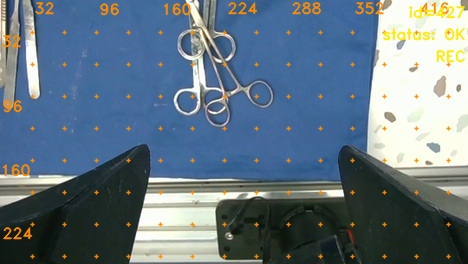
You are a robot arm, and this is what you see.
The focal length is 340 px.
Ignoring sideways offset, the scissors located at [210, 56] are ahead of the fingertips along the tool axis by 0.170 meters.
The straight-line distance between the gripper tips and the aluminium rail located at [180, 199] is 0.253 meters.
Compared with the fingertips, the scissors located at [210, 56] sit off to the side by 0.034 meters left.
